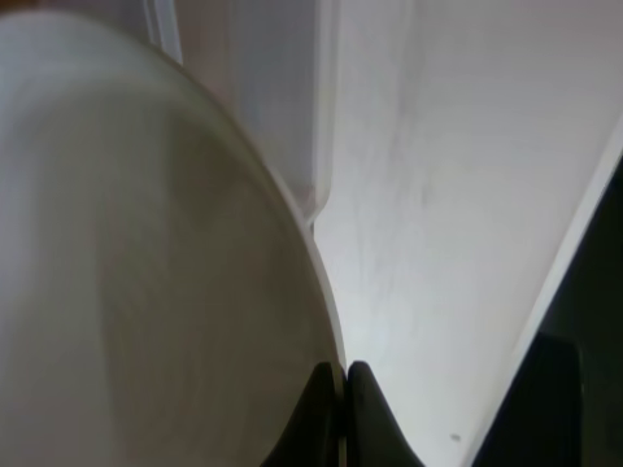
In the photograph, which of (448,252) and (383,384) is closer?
(448,252)

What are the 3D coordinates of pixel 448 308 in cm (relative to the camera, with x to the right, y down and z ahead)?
(22.2, 12.1, 66.5)

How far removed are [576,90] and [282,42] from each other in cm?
31.6

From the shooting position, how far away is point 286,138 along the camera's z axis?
1.364ft

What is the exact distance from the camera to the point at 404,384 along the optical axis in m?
0.821

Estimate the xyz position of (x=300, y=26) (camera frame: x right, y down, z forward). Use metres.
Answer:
(-0.009, -0.172, 0.351)

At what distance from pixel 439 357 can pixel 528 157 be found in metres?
0.400

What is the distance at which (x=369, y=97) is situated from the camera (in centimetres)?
54.6

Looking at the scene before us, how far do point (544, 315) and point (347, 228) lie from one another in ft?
1.059

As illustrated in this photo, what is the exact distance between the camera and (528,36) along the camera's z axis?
423 mm

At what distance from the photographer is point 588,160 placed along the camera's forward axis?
458 millimetres

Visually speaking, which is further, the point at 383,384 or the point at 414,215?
the point at 383,384

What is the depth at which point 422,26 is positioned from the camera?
468mm

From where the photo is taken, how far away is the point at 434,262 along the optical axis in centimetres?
63.2

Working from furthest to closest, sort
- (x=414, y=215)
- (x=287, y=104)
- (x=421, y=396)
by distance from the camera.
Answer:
(x=421, y=396)
(x=414, y=215)
(x=287, y=104)

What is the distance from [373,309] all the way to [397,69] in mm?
414

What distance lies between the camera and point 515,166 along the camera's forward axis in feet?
1.638

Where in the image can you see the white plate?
(112,260)
